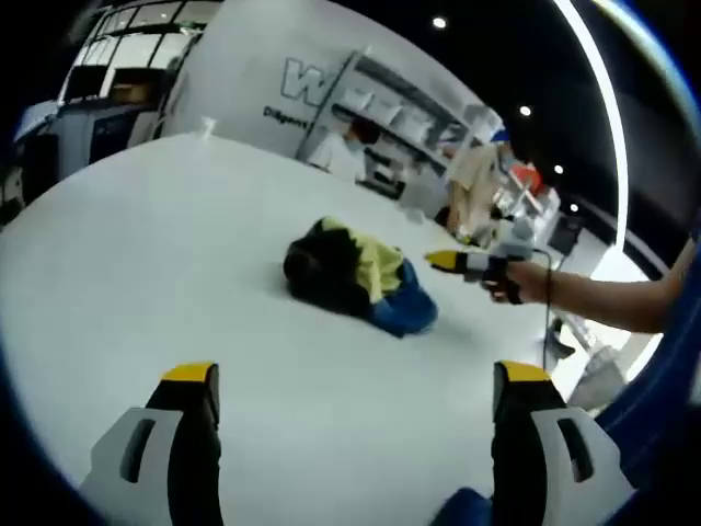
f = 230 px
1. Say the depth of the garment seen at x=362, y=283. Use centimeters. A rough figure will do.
29 cm
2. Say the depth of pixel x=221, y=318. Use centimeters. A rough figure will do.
19 cm
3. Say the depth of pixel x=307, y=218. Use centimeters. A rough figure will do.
48 cm
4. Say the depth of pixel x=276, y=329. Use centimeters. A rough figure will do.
21 cm
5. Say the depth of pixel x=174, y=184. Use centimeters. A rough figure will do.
33 cm
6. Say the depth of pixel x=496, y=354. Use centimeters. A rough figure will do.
38 cm
